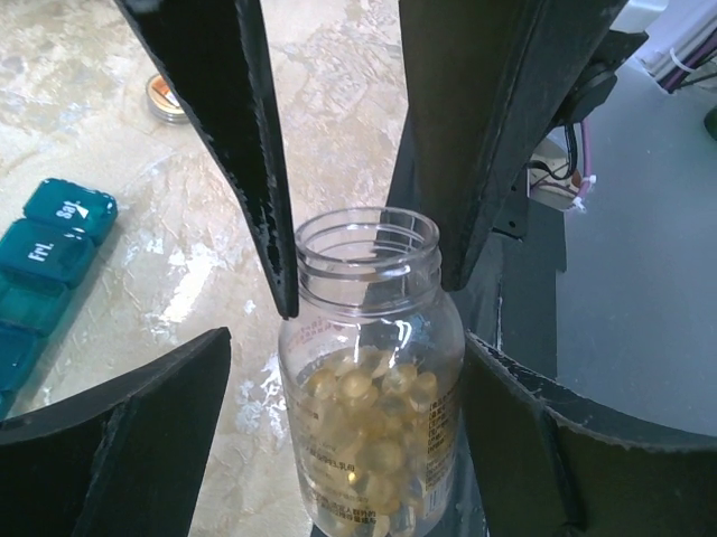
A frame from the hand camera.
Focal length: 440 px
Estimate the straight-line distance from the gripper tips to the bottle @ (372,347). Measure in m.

approximately 0.049 m

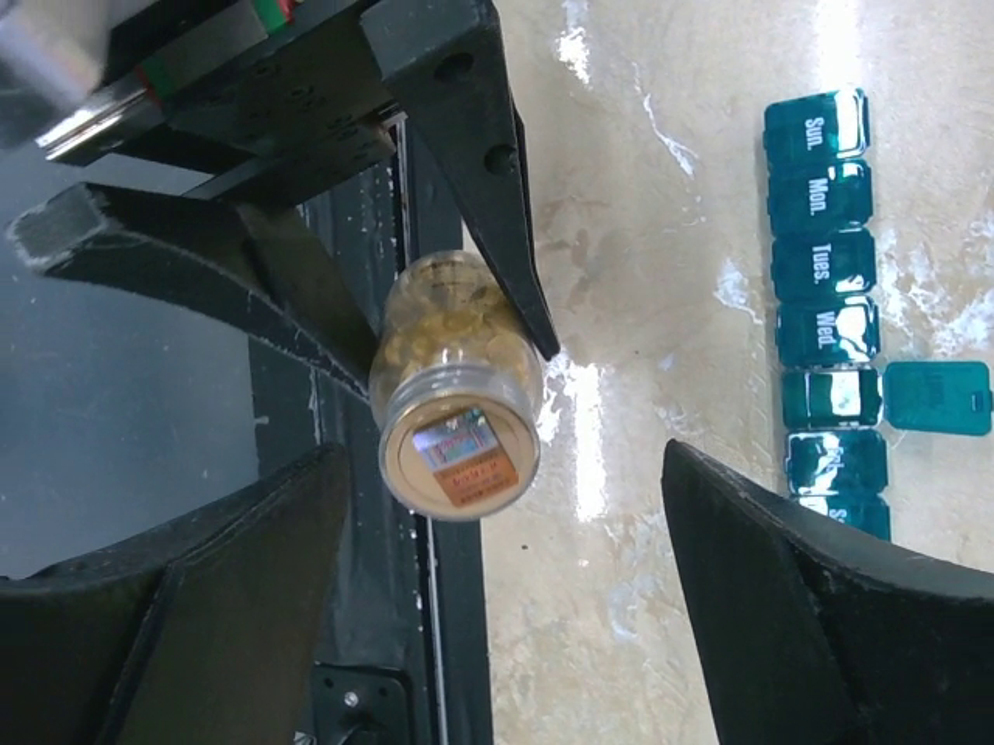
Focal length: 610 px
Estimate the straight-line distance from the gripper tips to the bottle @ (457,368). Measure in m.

approximately 0.024 m

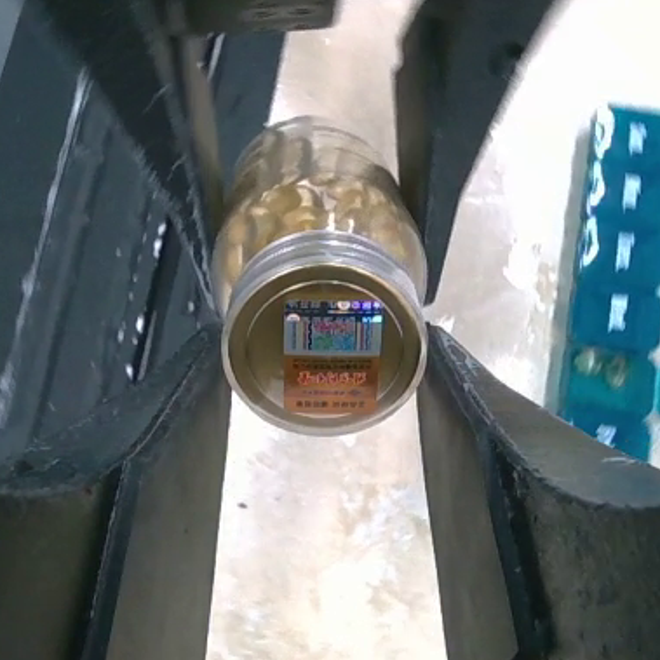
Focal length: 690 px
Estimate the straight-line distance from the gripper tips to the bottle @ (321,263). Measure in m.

approximately 0.028 m

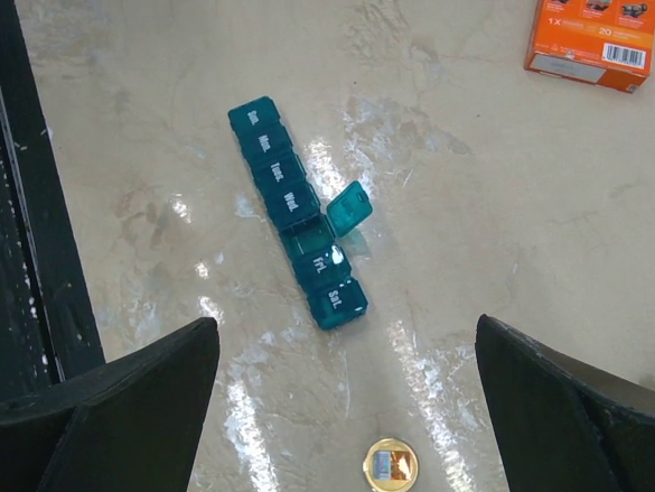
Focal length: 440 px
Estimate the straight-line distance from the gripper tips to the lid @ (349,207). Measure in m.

approximately 0.188 m

